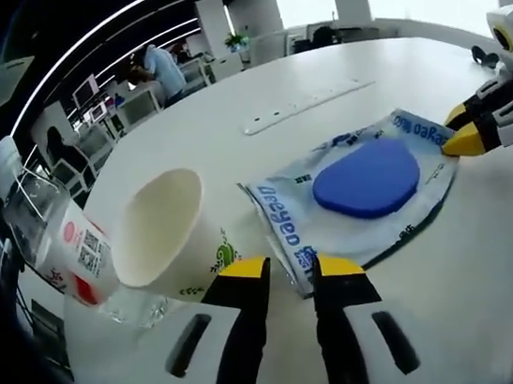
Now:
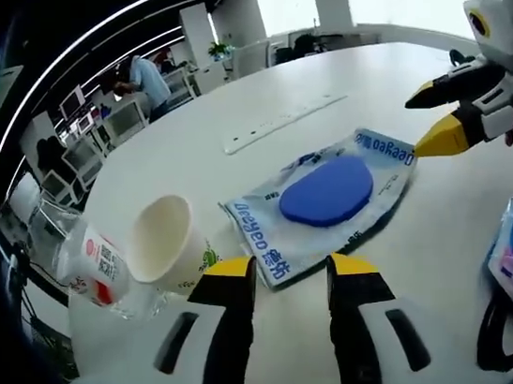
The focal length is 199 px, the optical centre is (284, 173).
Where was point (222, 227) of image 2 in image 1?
[243, 214]
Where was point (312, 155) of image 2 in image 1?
[347, 135]
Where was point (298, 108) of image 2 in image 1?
[325, 91]
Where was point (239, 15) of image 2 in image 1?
[256, 7]
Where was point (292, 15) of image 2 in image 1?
[309, 8]
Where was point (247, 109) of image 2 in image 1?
[268, 92]
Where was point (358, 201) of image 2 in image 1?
[407, 190]
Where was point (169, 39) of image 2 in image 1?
[185, 31]
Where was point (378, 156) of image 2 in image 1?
[420, 142]
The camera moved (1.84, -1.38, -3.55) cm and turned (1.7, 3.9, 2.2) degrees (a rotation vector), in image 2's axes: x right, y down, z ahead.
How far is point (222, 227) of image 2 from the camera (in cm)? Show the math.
Match in image 1: (243, 214)
Lens distortion: small
Without the rotation = (243, 214) rotated by (-1.7, -3.9, -2.2) degrees = (230, 223)
Shift in x = 230 - 222 = 8 px, too small to triangulate
Depth by eye: about 21.0 cm
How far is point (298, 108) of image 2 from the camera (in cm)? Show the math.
Match in image 1: (325, 91)
Lens distortion: too large to triangulate
Depth by eye: about 40.4 cm
